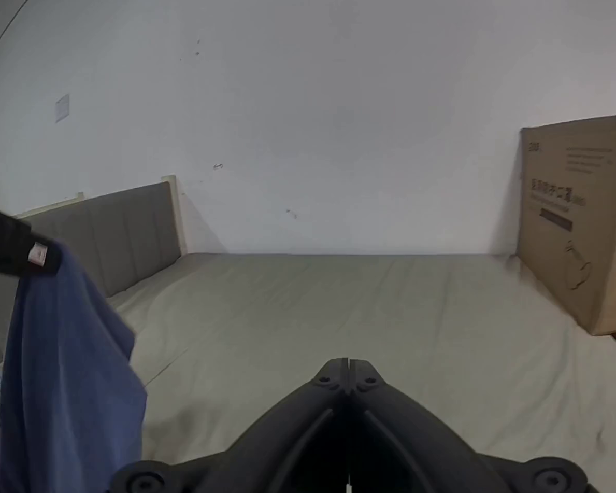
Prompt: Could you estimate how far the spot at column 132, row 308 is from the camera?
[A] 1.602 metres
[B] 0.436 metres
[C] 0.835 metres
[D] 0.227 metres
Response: C

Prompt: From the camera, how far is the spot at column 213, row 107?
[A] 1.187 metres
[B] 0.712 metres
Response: A

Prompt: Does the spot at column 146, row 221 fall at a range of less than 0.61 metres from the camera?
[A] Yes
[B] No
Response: B

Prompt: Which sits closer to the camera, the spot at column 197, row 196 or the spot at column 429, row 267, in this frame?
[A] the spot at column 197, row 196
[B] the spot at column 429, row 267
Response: B

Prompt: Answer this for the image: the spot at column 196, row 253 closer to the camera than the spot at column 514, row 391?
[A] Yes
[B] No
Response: B

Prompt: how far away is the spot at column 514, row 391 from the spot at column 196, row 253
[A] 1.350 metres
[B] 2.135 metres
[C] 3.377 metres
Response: A

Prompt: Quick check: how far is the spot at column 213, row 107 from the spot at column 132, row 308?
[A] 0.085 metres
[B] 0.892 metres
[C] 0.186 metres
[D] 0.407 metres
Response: B

